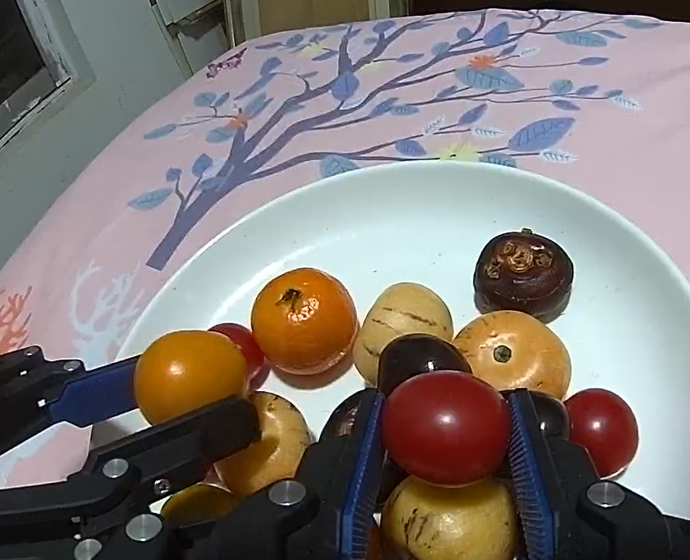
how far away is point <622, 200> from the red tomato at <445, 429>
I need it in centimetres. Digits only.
19.9
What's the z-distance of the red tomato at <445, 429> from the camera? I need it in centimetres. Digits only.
10.2
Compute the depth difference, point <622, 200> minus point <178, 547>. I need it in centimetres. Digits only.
15.9
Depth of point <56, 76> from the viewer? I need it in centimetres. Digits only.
115.2
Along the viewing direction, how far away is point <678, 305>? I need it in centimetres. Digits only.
14.8
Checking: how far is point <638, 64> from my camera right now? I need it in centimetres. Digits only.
31.5
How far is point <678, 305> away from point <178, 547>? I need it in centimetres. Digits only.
17.5
